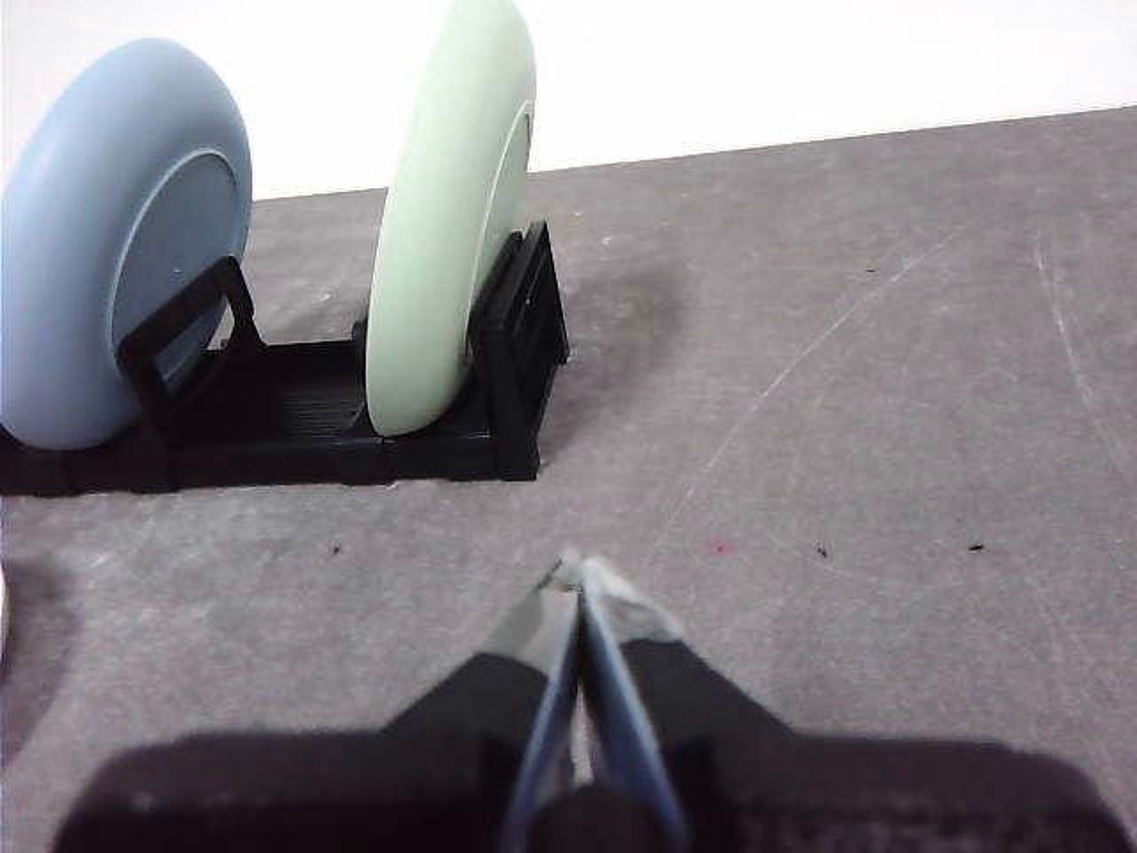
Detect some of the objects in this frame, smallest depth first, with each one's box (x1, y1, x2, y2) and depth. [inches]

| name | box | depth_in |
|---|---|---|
| green plate | [366, 0, 535, 435] | 10.9 |
| blue plate | [0, 39, 250, 450] | 12.7 |

